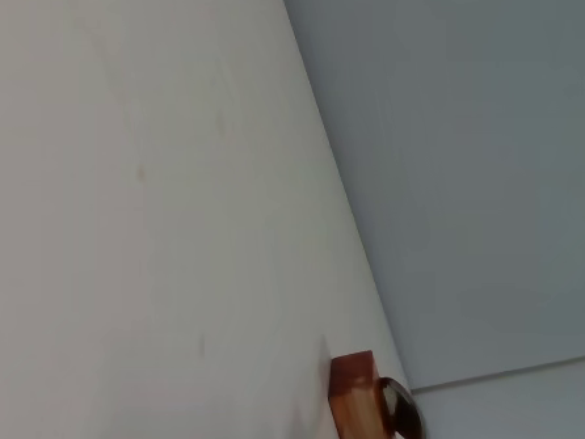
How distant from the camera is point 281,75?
374 mm

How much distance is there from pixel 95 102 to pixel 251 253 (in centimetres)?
8.9

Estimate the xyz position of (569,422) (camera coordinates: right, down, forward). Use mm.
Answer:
(225, 165, 659)

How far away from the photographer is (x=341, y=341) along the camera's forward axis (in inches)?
13.20

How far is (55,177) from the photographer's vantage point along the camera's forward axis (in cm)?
10.8

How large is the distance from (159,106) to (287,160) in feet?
0.529

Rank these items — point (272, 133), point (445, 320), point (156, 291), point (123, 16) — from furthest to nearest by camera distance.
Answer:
point (445, 320)
point (272, 133)
point (123, 16)
point (156, 291)

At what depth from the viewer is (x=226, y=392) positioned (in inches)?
6.17

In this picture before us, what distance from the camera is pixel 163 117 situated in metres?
0.163

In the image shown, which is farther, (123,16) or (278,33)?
(278,33)

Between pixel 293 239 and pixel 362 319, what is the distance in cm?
16.9

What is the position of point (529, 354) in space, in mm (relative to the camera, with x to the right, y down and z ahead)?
(181, 103, 619)

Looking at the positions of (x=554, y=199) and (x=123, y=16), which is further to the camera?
(x=554, y=199)

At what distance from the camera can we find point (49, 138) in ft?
0.357

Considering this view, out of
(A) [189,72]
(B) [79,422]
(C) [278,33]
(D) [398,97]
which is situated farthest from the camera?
(D) [398,97]

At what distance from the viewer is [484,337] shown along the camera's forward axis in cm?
61.2

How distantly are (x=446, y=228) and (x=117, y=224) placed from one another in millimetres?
454

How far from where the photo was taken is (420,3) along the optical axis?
47.1cm

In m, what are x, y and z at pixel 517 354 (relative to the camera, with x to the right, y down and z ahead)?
(0.172, 0.104, 0.620)

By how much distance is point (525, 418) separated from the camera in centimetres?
65.9

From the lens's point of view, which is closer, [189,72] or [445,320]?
[189,72]

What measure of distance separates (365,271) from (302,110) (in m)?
0.154
